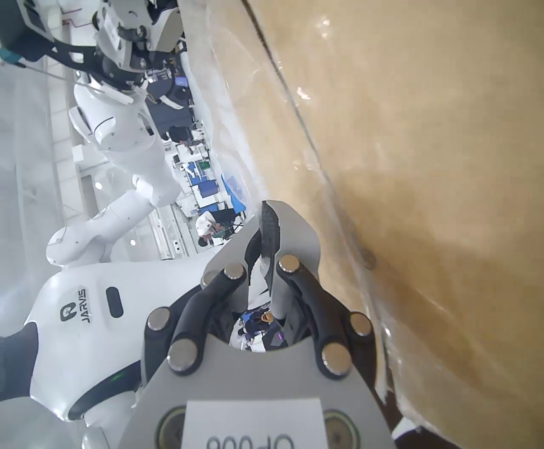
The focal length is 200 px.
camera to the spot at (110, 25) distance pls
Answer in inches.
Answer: Looks like 7 in.
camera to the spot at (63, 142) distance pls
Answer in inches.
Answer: Looks like 154 in.
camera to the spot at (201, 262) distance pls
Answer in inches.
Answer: Looks like 21 in.
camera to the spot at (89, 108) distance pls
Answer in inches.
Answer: Looks like 11 in.
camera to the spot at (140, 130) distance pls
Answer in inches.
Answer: Looks like 13 in.
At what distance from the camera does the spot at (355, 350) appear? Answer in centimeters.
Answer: I'd say 6 cm.
